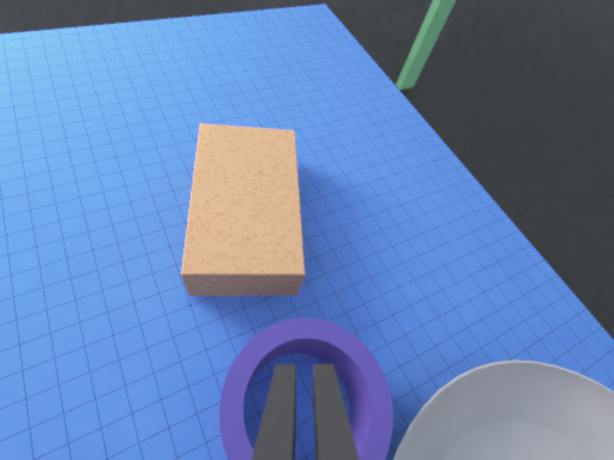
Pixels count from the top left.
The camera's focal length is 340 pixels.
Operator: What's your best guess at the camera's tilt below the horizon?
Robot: 58°
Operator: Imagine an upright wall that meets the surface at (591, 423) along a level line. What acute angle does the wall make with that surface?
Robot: 57°
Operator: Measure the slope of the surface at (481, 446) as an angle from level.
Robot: 0°
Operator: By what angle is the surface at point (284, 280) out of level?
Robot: 89°
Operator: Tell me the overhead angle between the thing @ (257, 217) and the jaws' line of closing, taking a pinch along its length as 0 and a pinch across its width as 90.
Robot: 87°
